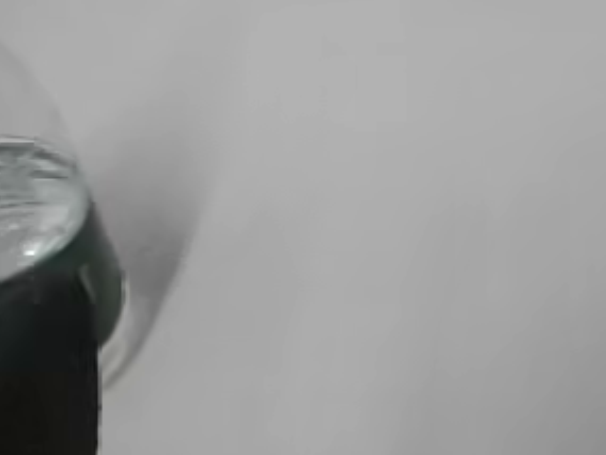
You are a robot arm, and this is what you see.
Between the spot at column 315, row 58 and the spot at column 513, row 347, the object deeper in the scene is the spot at column 315, row 58.
From where the picture was taken, the spot at column 118, row 162 is about 444 millimetres away.
Ranking the spot at column 294, row 196 and the spot at column 30, row 283 by depth, the farther comes out as the spot at column 294, row 196.
The range from the camera to the spot at column 502, row 86 is 449 millimetres.
The camera sees the spot at column 288, row 5 at a depth of 501 millimetres.
